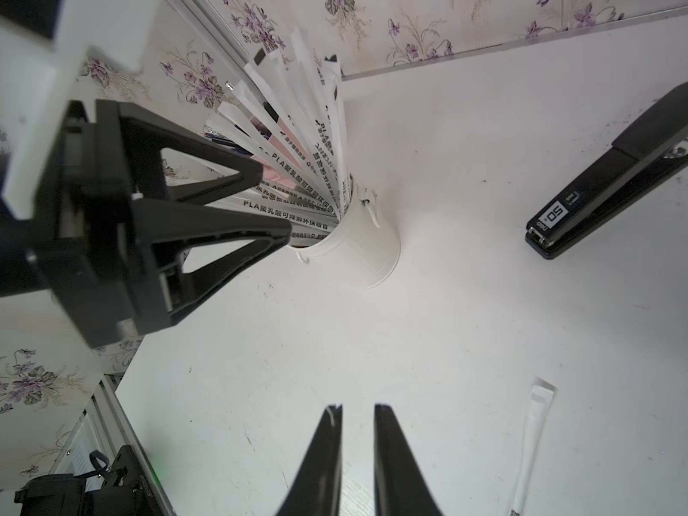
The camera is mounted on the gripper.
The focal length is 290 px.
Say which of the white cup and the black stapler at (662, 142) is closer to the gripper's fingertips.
The white cup.
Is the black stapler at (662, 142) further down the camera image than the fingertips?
No.
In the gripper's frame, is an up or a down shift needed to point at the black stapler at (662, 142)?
Up.
